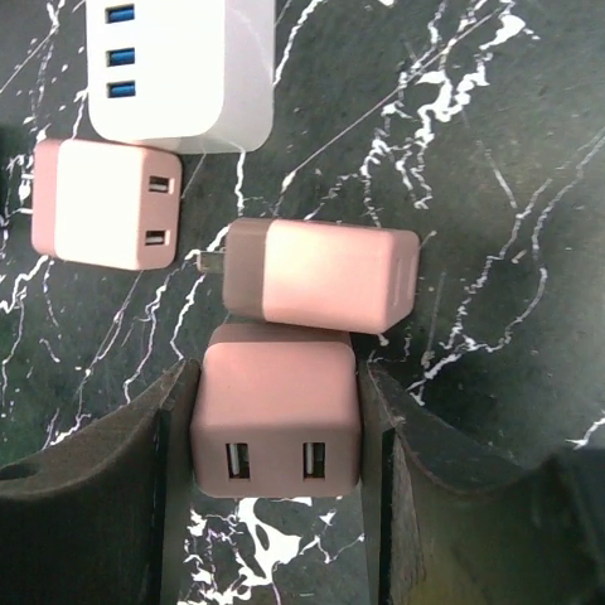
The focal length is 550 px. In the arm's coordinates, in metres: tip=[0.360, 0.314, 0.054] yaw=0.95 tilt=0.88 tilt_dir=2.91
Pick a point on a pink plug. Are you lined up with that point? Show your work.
Pink plug: pixel (279, 429)
Where the gripper would land if lowered straight down: (281, 372)
Error right in the image: about 0.012 m
Error up in the image: about -0.008 m
Image right, in the arm's axes = (cos(yaw), sin(yaw)) = (cos(0.95), sin(0.95)) = (0.582, 0.813)
Image up, in the arm's axes = (-sin(yaw), cos(yaw)) = (-0.813, 0.582)
Move = error right * image right + error up * image up = 0.012 * (0.582, 0.813) + (-0.008) * (-0.813, 0.582) = (0.013, 0.005) m
New position = tip + move = (0.360, 0.314) + (0.013, 0.005) = (0.373, 0.319) m
Length of the move = sqrt(0.013^2 + 0.005^2) = 0.014 m
Lined up (within 0.02 m)? 0.014 < 0.02, so yes
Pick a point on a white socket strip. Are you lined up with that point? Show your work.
White socket strip: pixel (178, 69)
Where the gripper would land if lowered straight down: (281, 372)
Error right in the image: about -0.032 m
Error up in the image: about 0.085 m
Image right, in the arm's axes = (cos(yaw), sin(yaw)) = (cos(0.95), sin(0.95)) = (0.582, 0.813)
Image up, in the arm's axes = (-sin(yaw), cos(yaw)) = (-0.813, 0.582)
Move = error right * image right + error up * image up = -0.032 * (0.582, 0.813) + 0.085 * (-0.813, 0.582) = (-0.088, 0.023) m
New position = tip + move = (0.360, 0.314) + (-0.088, 0.023) = (0.272, 0.337) m
Length of the move = sqrt((-0.088)^2 + 0.023^2) = 0.091 m
Lined up (within 0.02 m)? 0.091 >= 0.02, so no
